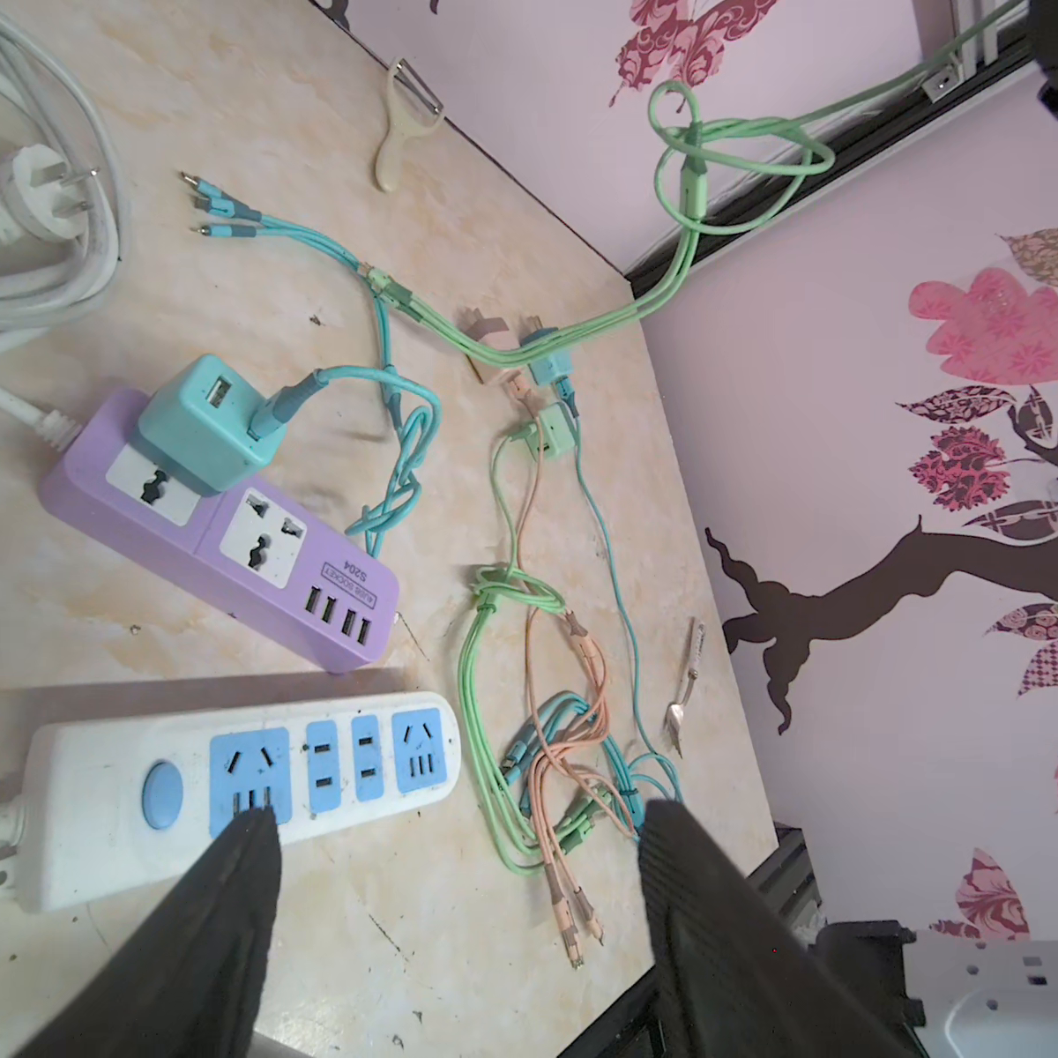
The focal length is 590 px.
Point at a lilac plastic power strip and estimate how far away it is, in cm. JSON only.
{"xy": [238, 545], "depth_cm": 25.6}
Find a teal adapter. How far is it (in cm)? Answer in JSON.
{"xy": [197, 438], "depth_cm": 21.7}
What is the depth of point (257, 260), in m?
0.353
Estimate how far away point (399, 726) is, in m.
0.291
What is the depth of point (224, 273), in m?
0.332
